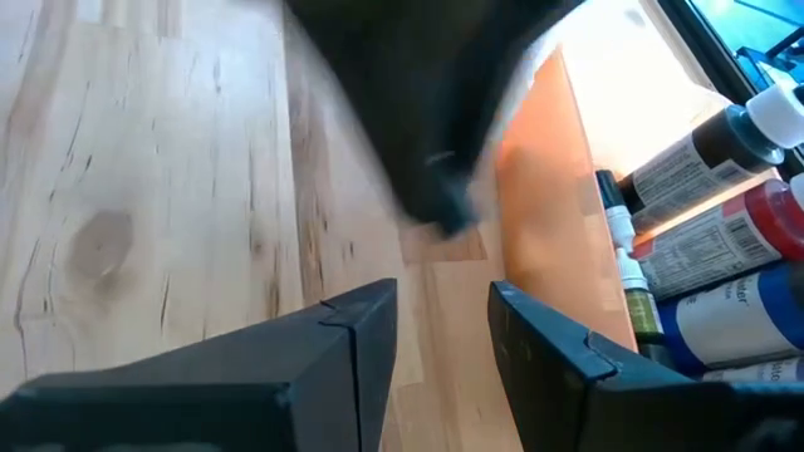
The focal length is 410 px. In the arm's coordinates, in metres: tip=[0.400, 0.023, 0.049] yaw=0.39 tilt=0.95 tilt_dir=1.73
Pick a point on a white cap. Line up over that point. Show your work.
White cap: at (774, 107)
Spot straight below the gripper: (388, 354)
Offset right in the picture: about 0.130 m
Offset up in the picture: about 0.083 m
Picture right, in the arm's axes = (cos(yaw), sin(yaw)) = (cos(0.39), sin(0.39)) = (0.925, 0.380)
Picture up, in the arm's axes = (-sin(yaw), cos(yaw)) = (-0.380, 0.925)
Move = offset right * picture right + offset up * picture up = 0.130 * (0.925, 0.380) + 0.083 * (-0.380, 0.925) = (0.089, 0.126) m
Target = tip + move = (0.400, 0.023) + (0.089, 0.126) = (0.489, 0.149) m
Length of the move = sqrt(0.089^2 + 0.126^2) = 0.154 m
Already lined up (within 0.02 m)? 0.154 >= 0.02, so no
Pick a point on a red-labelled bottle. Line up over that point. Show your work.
Red-labelled bottle: at (744, 234)
Spot straight below the gripper: (388, 354)
Offset right in the picture: about 0.123 m
Offset up in the picture: about 0.038 m
Picture right, in the arm's axes = (cos(yaw), sin(yaw)) = (cos(0.39), sin(0.39)) = (0.925, 0.380)
Picture up, in the arm's axes = (-sin(yaw), cos(yaw)) = (-0.380, 0.925)
Move = offset right * picture right + offset up * picture up = 0.123 * (0.925, 0.380) + 0.038 * (-0.380, 0.925) = (0.099, 0.082) m
Target = tip + move = (0.400, 0.023) + (0.099, 0.082) = (0.499, 0.105) m
Length of the move = sqrt(0.099^2 + 0.082^2) = 0.129 m
Already lined up (within 0.02 m)? 0.129 >= 0.02, so no
